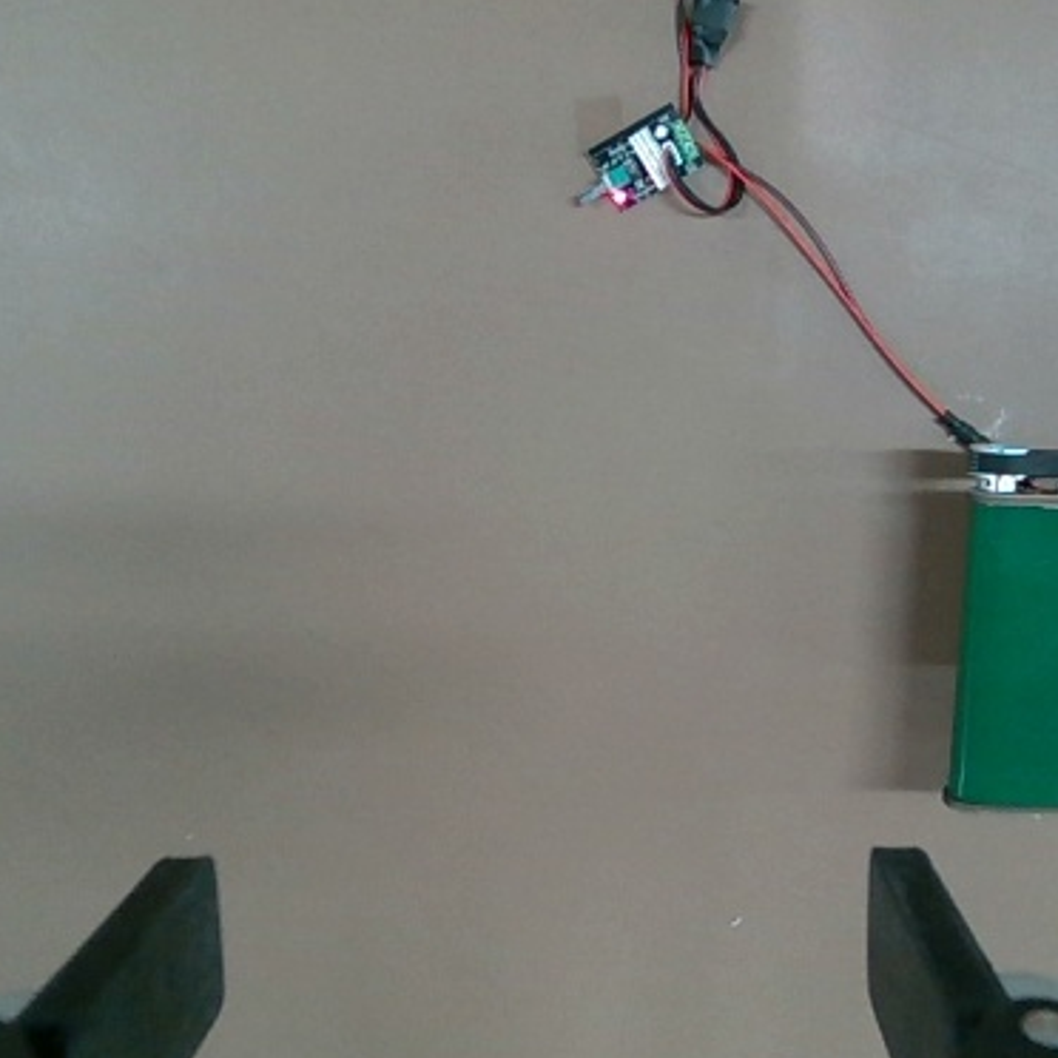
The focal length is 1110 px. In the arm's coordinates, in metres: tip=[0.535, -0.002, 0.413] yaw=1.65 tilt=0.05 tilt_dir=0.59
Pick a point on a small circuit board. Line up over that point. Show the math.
Small circuit board: pixel (652, 152)
Where the gripper would land: (582, 476)
Gap right in the picture ≈ 0.039 m
Gap up in the picture ≈ 0.165 m
Picture right, in the arm's axes = (cos(yaw), sin(yaw)) = (cos(1.65), sin(1.65)) = (-0.079, 0.997)
Picture up, in the arm's axes = (-sin(yaw), cos(yaw)) = (-0.997, -0.079)
Move = gap right * picture right + gap up * picture up = 0.039 * (-0.079, 0.997) + 0.165 * (-0.997, -0.079) = (-0.168, 0.026) m
Goal = tip + move = (0.535, -0.002) + (-0.168, 0.026) = (0.367, 0.024) m
Length of the move = sqrt((-0.168)^2 + 0.026^2) = 0.170 m
Lined up already (within 0.02 m)? 0.170 >= 0.02, so no
